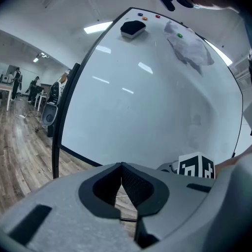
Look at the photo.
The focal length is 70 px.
the spot at <104, 154> depth (inches):
9.4
farther item, the spot at <158, 167> vs the spot at <161, 72>:
spot at <158, 167>
estimated depth of the spot at <152, 162> (inches):
9.8
estimated 3D distance, the spot at <161, 72> to the spot at <152, 162> (inches):
12.3
camera-to-spot at <98, 82> distance (inches):
8.2
